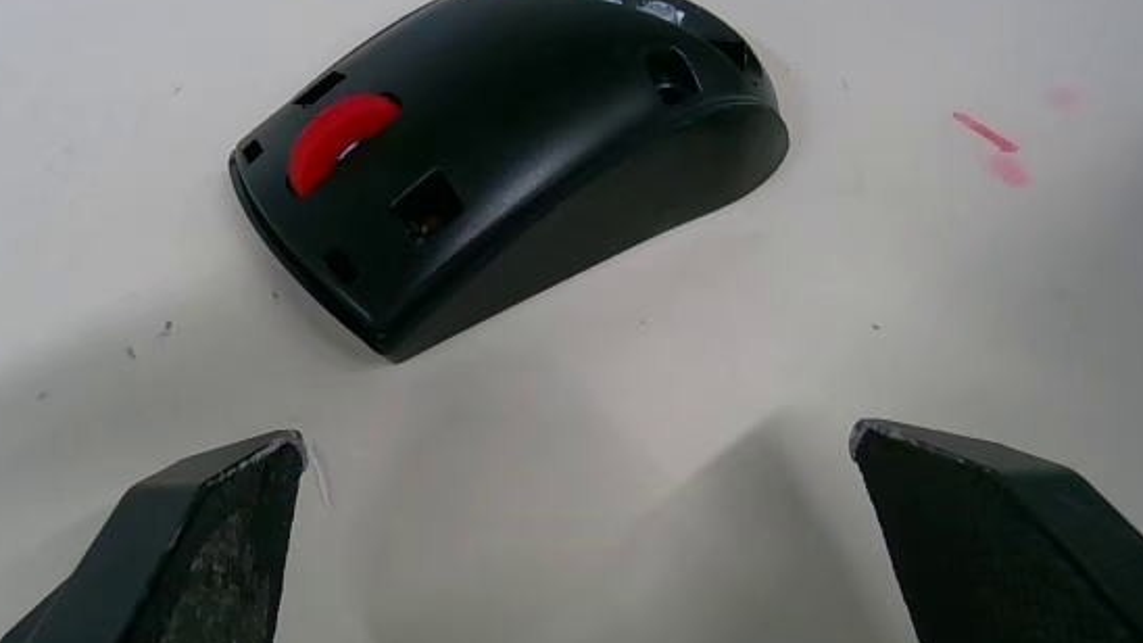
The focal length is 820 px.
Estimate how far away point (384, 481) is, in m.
0.121
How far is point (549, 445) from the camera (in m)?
0.125
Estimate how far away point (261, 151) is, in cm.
14.3
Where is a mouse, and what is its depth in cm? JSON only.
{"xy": [547, 120], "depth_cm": 12.8}
